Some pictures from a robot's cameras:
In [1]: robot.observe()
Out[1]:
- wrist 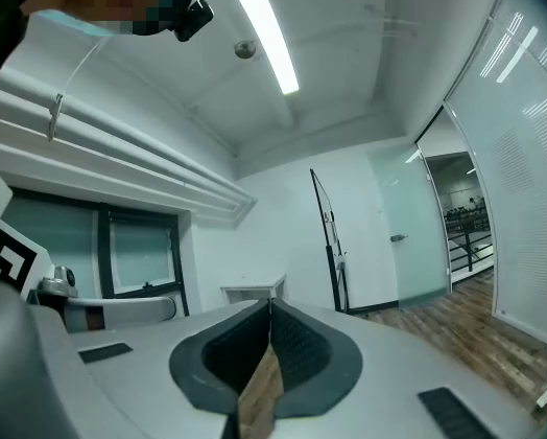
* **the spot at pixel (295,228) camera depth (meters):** 2.43
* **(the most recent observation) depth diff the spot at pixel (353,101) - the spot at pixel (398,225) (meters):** 0.49
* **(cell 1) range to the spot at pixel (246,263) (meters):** 2.67
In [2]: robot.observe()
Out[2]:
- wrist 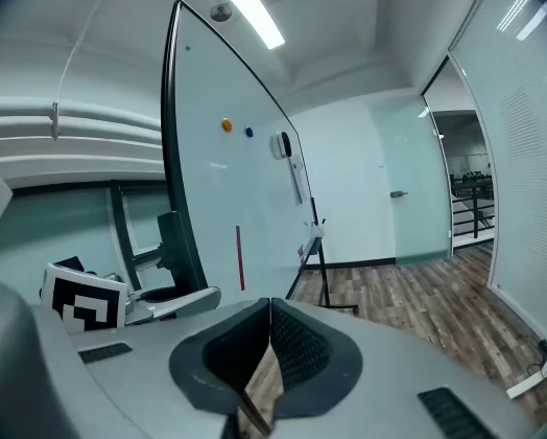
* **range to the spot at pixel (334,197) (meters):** 2.22
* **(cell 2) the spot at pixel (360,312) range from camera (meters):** 1.32
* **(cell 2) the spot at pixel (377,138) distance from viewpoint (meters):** 1.81
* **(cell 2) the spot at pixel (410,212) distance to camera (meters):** 1.76
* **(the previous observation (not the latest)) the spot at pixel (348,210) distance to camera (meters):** 2.17
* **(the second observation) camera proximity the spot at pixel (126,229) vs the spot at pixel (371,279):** spot at pixel (126,229)
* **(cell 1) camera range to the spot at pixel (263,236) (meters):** 2.61
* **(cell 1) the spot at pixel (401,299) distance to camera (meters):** 1.74
